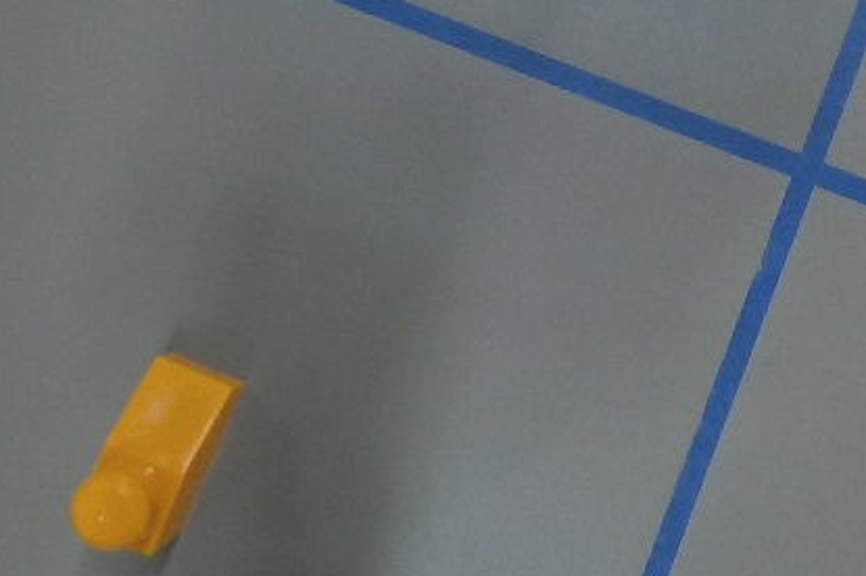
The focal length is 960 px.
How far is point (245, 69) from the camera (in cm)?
38.8
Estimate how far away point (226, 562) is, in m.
0.381
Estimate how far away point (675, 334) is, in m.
0.389
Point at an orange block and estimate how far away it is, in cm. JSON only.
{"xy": [155, 453], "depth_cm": 35.5}
